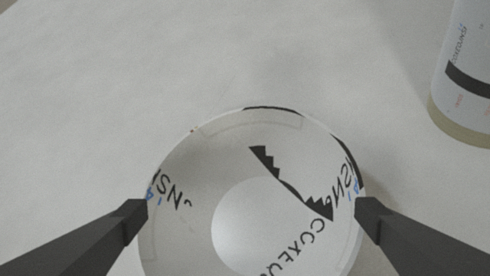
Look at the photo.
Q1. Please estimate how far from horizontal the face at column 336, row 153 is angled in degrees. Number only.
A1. 65

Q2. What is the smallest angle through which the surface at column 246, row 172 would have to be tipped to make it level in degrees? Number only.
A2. 47

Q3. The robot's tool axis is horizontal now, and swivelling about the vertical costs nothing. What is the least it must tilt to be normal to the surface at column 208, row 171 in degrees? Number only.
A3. 39

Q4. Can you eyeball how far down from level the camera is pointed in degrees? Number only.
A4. 50

